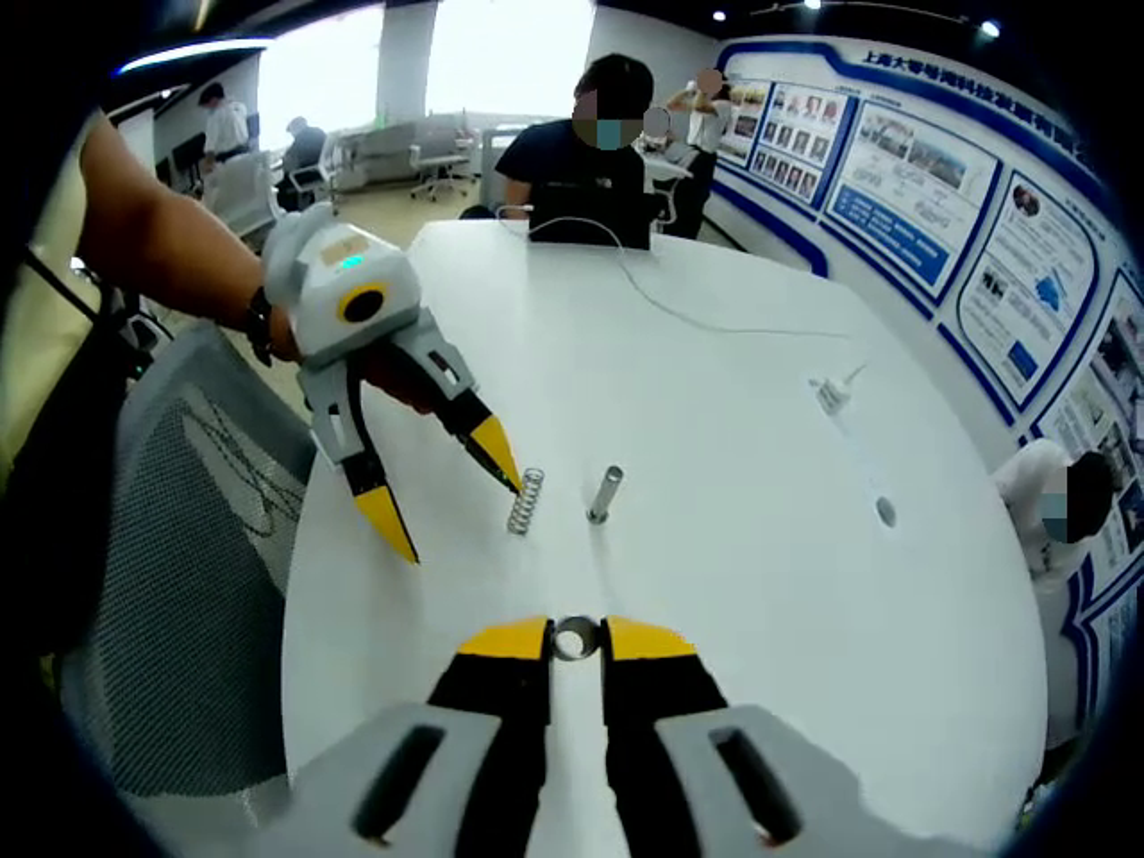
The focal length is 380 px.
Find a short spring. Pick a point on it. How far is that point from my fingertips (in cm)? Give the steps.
Where the fingertips would meet: pixel (589, 613), depth ≈ 12.5 cm
Short spring: pixel (533, 478), depth ≈ 29.1 cm
Forward = object depth − fingertip depth = 29.1 − 12.5 = 16.6 cm
Right of the fingertips ≈ -3.9 cm
Down from the fingertips ≈ -3.3 cm
Straight-line distance = √(forward² + right² + down²) = √(16.6² + (-3.9)² + (-3.3)²) = 17.4 cm
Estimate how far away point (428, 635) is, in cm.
20.9
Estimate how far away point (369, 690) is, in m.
0.175
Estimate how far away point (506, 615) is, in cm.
22.7
